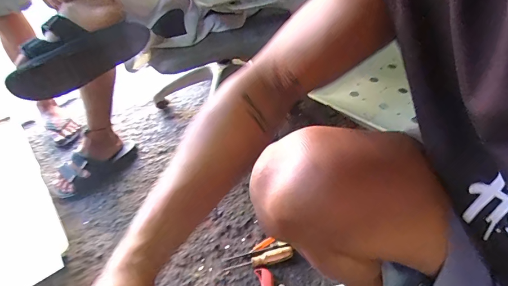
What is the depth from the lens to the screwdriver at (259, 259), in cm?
77.5
